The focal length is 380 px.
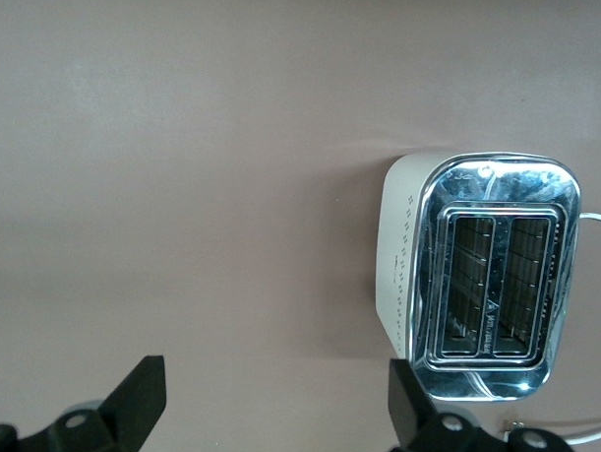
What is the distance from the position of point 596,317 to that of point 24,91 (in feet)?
2.807

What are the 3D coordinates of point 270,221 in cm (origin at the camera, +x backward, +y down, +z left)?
(-52.1, -0.7, 4.0)

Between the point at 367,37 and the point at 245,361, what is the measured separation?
0.476 metres

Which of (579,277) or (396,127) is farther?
(579,277)

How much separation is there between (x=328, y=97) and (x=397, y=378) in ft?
1.385

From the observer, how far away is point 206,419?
580 mm

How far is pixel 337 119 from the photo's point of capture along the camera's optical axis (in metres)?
0.498

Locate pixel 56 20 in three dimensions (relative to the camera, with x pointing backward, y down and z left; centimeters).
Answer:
(-47.2, -25.5, 30.2)

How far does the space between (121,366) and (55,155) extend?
0.312 m

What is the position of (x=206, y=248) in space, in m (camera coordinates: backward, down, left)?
(-0.527, 0.031, 0.130)

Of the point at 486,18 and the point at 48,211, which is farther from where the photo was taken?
the point at 48,211

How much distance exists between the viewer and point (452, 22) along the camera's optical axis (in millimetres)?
477

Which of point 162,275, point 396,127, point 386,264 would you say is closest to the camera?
point 386,264

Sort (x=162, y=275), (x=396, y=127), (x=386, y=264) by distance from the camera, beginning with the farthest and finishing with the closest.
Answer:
(x=162, y=275) → (x=396, y=127) → (x=386, y=264)

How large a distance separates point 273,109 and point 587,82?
16.31 inches

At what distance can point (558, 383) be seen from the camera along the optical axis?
577 millimetres

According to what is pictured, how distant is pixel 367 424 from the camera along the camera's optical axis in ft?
1.923

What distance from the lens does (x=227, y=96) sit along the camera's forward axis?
19.31 inches

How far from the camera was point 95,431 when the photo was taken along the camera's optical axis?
0.342 ft

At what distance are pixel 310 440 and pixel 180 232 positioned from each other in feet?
1.243

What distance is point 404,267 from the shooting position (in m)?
0.378

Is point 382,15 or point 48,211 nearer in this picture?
point 382,15

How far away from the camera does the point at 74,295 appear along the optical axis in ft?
1.765
